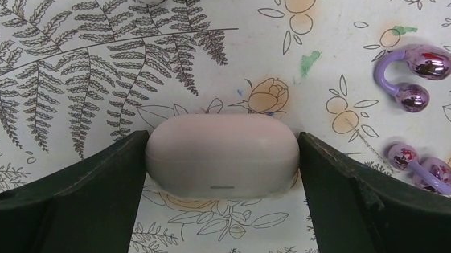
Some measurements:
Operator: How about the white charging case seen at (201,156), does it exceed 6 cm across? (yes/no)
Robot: no
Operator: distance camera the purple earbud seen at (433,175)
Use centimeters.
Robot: 13.2 cm
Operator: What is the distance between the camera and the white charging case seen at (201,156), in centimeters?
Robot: 12.9 cm
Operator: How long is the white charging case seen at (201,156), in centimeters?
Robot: 6.5 cm
